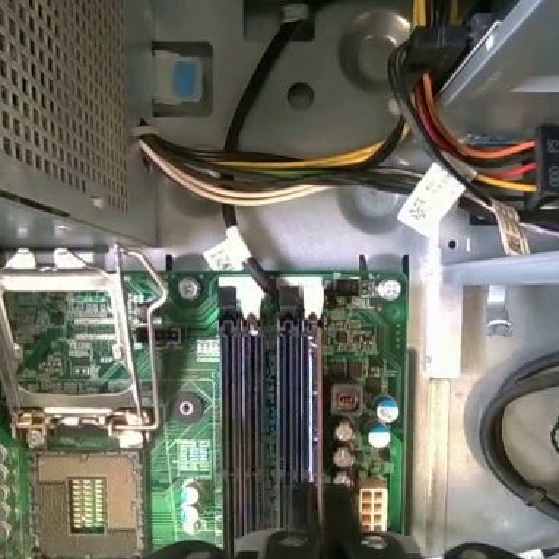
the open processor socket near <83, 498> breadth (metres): 0.038
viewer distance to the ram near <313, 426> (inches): 7.9
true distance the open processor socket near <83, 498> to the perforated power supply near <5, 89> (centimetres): 15.8
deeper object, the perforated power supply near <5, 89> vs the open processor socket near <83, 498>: open processor socket
